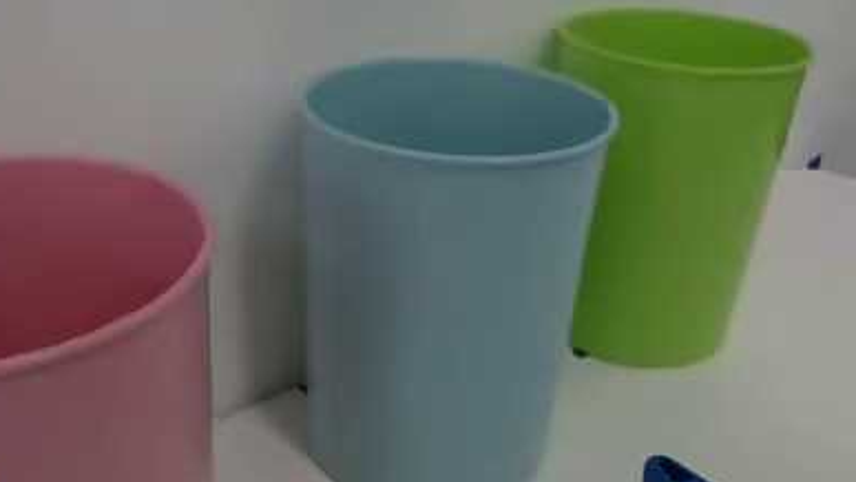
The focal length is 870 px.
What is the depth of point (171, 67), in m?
0.46
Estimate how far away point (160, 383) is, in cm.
29.0
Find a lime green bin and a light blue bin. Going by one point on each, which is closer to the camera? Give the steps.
Lime green bin: at (682, 173), depth ≈ 55.5 cm
Light blue bin: at (445, 286), depth ≈ 42.0 cm
Comparison: 42.0 < 55.5
Answer: light blue bin
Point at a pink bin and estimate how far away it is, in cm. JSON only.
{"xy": [3, 463], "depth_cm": 26.3}
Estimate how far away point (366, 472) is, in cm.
49.4
